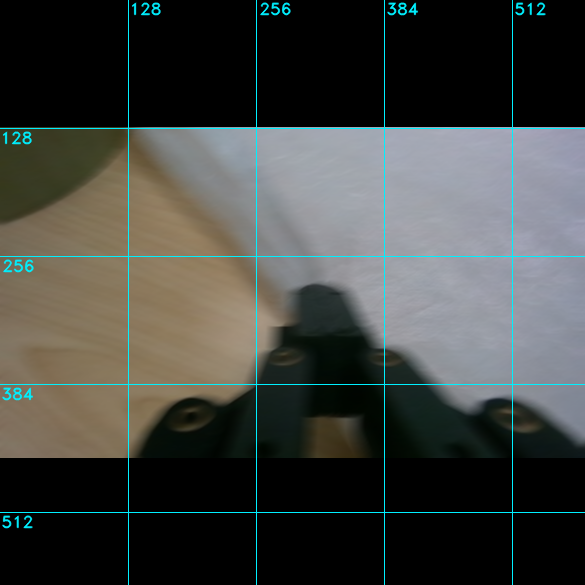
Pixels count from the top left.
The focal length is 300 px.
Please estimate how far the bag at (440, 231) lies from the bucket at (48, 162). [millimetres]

212

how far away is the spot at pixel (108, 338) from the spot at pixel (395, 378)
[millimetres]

118

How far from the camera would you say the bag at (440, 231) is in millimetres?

142

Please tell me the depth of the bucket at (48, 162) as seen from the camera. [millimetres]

166

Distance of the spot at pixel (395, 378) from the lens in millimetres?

64

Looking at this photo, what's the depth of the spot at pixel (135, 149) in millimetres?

202

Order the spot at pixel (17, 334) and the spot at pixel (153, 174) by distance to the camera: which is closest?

spot at pixel (17, 334)

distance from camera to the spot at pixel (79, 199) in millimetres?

178

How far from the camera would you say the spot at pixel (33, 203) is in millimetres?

171

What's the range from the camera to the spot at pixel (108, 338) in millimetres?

126

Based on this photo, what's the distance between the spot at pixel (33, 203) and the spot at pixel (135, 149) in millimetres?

70

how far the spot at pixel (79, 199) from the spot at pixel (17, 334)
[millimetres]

88

